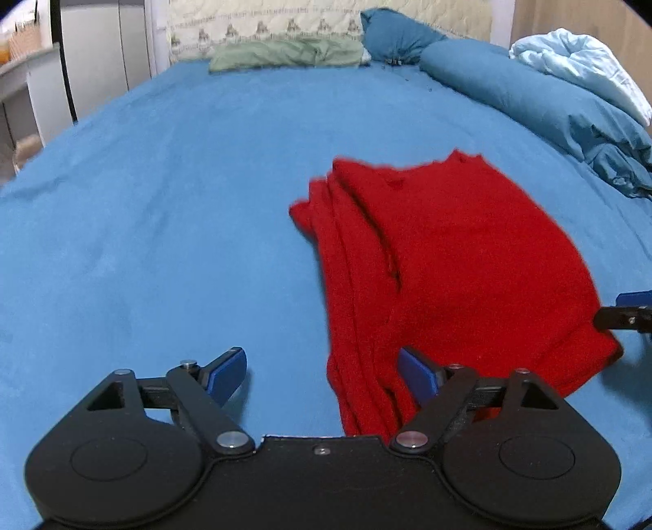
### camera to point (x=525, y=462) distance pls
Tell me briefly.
It's about 4 centimeters away.

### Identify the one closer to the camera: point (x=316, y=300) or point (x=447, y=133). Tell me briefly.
Point (x=316, y=300) is closer.

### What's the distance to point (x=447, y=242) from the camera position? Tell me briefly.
17 centimeters.

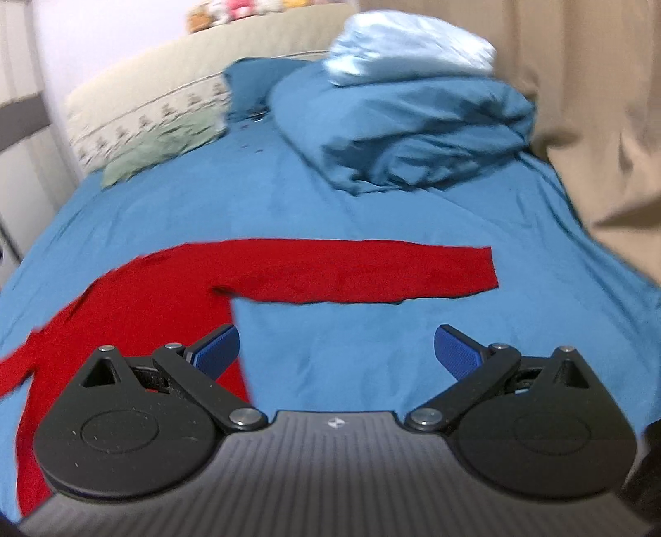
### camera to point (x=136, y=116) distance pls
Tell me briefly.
It's about 123 centimeters away.

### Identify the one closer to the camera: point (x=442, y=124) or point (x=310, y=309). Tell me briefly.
Point (x=310, y=309) is closer.

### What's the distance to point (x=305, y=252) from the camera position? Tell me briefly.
50 centimeters.

